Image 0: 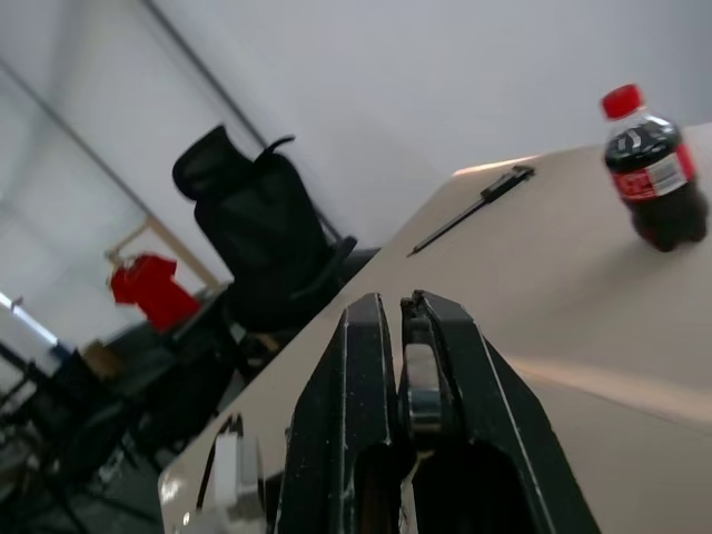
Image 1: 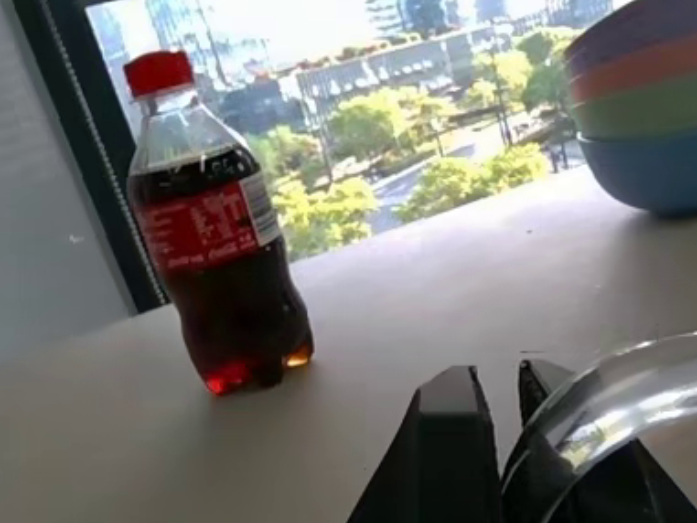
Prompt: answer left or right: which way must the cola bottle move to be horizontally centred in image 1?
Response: Right.

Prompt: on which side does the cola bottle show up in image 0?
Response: Right.

